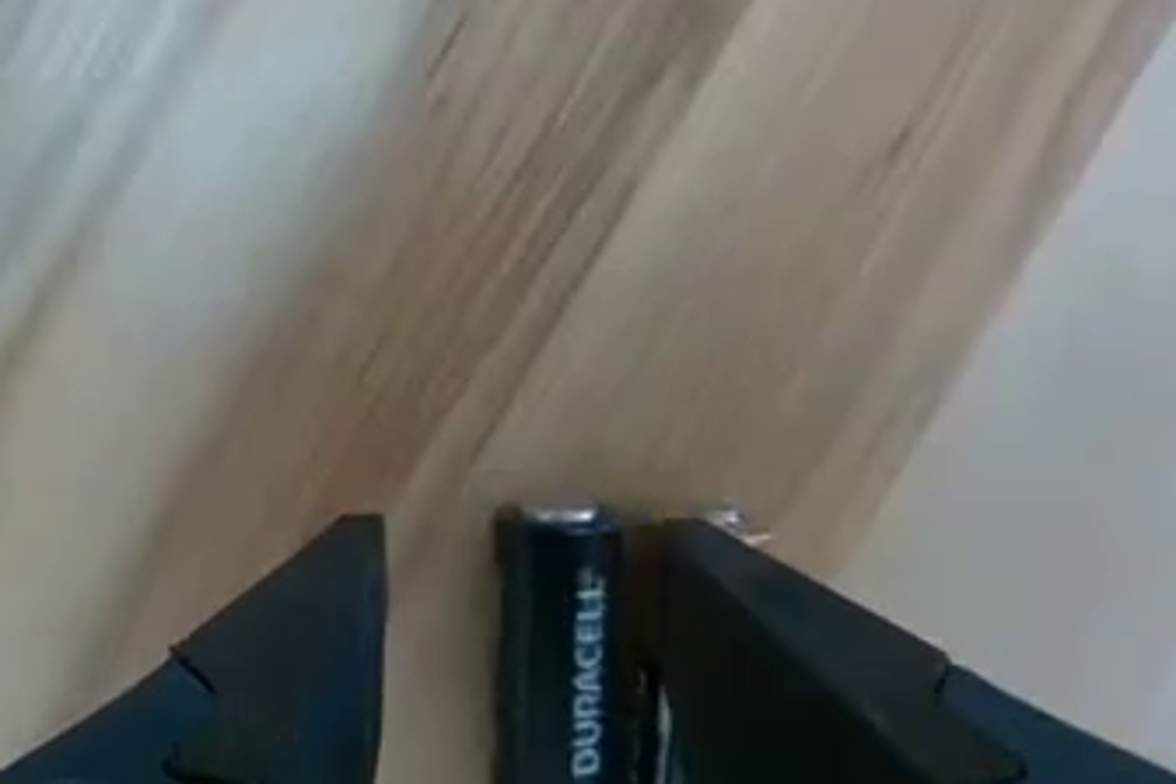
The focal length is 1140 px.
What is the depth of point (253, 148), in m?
0.123
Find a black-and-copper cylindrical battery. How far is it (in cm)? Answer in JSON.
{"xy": [558, 775], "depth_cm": 12.3}
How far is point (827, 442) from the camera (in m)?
0.132
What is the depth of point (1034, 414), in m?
0.133
